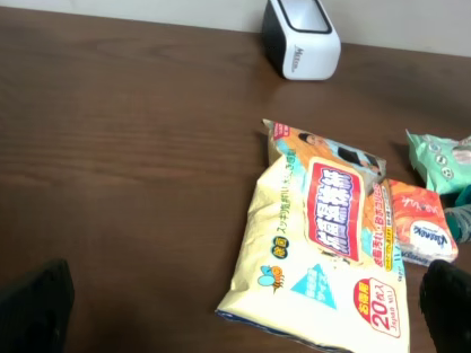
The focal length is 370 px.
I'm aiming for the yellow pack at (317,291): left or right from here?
Right

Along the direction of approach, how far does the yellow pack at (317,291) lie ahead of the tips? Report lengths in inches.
About 3.9 inches

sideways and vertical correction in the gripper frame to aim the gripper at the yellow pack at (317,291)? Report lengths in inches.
Right 1.9 inches, down 4.4 inches

